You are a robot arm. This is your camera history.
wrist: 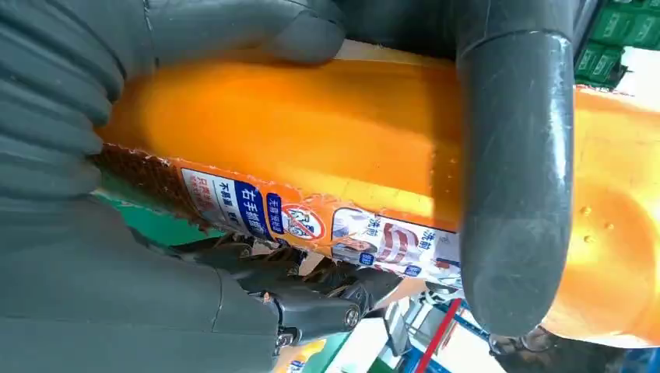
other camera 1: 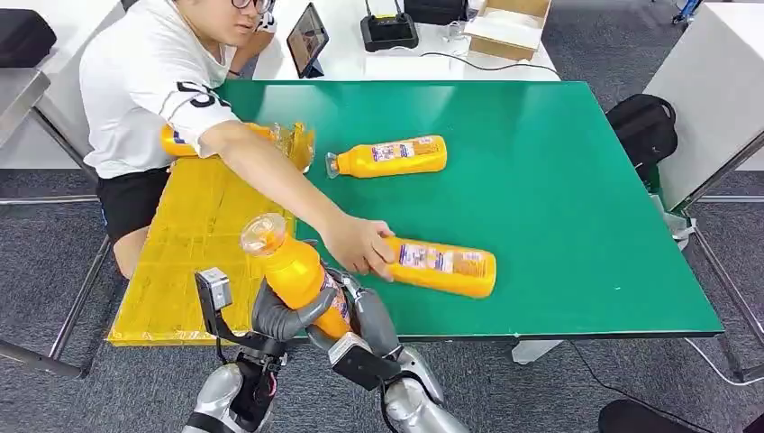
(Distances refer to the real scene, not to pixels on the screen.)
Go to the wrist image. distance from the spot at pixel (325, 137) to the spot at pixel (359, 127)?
The distance from the spot at pixel (325, 137) to the spot at pixel (359, 127) is 1.0 cm.
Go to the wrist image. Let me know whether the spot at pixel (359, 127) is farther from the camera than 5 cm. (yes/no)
Yes.
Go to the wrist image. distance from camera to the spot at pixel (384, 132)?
The spot at pixel (384, 132) has a depth from the camera of 8.8 cm.
